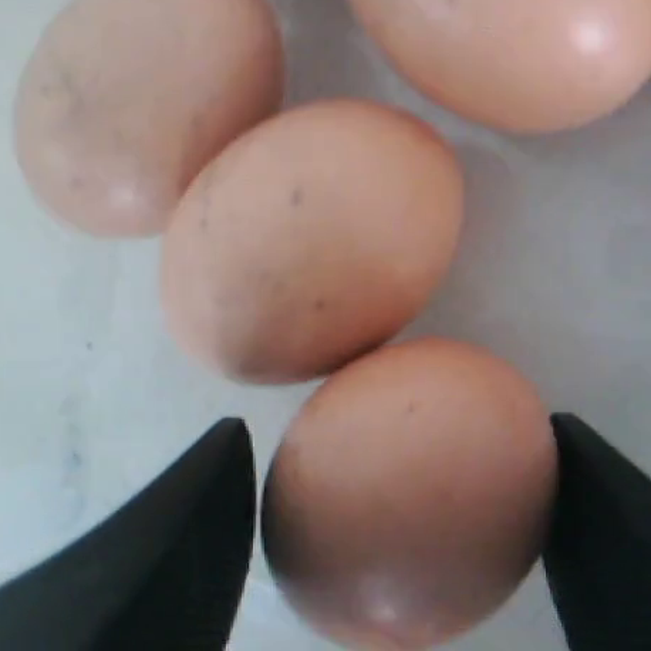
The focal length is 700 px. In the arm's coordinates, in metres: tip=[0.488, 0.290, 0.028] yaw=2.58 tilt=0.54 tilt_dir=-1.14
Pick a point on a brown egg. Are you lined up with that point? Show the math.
Brown egg: pixel (411, 481)
Spot straight below the gripper: (398, 467)
Error right in the picture: about 0.014 m
Error up in the picture: about 0.008 m (as if seen from straight overhead; perspective puts the point's pixel below the landing spot)
Picture right, in the arm's axes = (cos(yaw), sin(yaw)) = (cos(2.58), sin(2.58)) = (-0.846, 0.533)
Picture up, in the arm's axes = (-sin(yaw), cos(yaw)) = (-0.533, -0.846)
Move = error right * picture right + error up * picture up = 0.014 * (-0.846, 0.533) + 0.008 * (-0.533, -0.846) = (-0.016, 0.001) m
Goal = tip + move = (0.488, 0.290) + (-0.016, 0.001) = (0.472, 0.291) m
Length of the move = sqrt((-0.016)^2 + 0.001^2) = 0.016 m
Lined up (within 0.02 m)? 0.016 < 0.02, so yes
